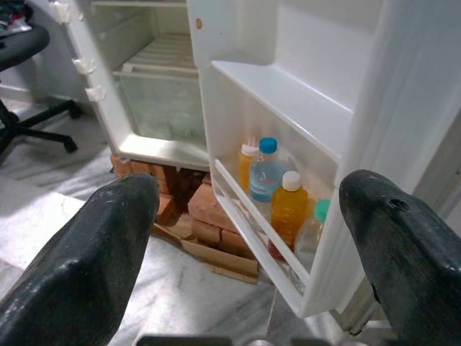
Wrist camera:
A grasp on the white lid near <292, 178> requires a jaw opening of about 28mm.
